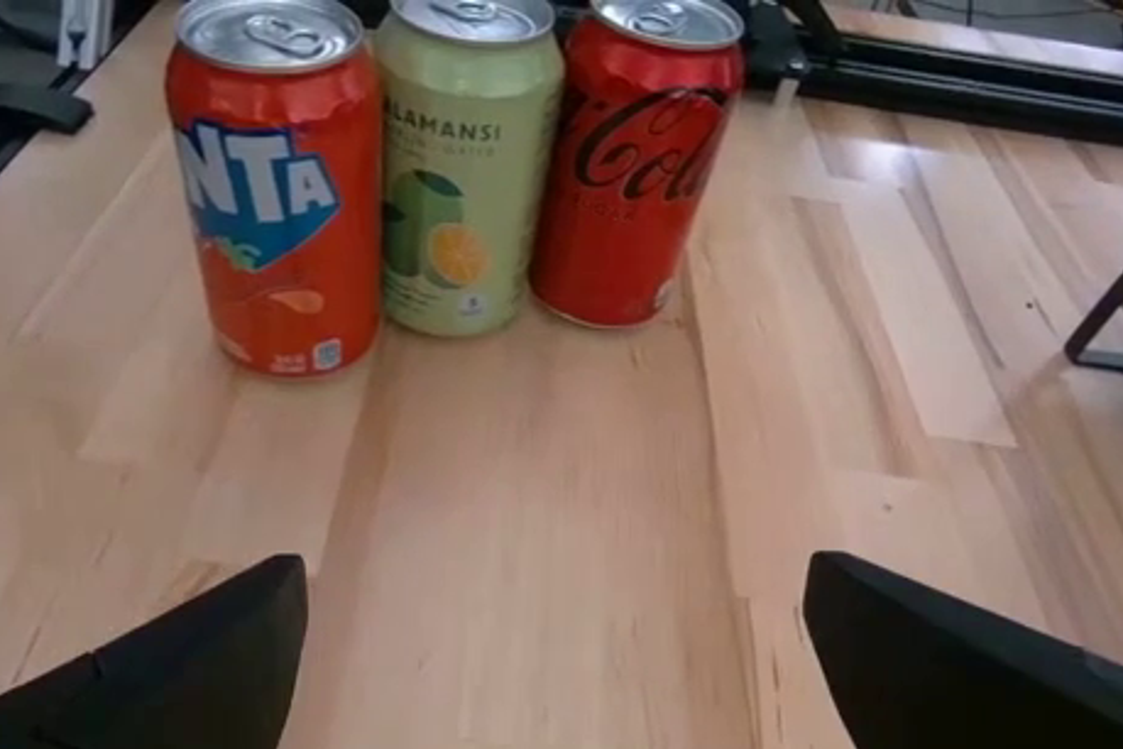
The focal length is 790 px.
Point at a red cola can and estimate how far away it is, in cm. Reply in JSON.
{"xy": [652, 94], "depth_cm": 26.6}
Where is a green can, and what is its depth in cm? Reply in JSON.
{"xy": [466, 50], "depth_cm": 24.8}
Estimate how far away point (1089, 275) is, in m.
0.43
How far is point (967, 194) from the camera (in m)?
0.47
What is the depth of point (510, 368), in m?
0.33
